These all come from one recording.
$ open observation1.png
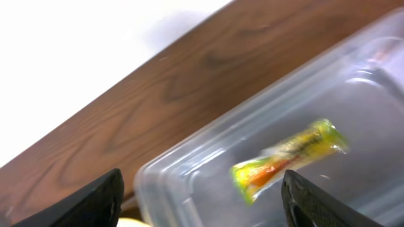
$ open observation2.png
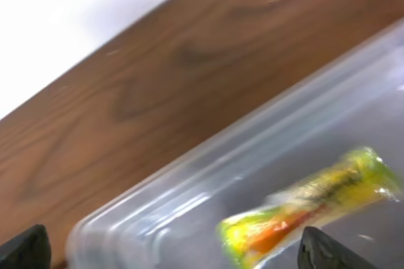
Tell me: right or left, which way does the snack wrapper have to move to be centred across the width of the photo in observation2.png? left
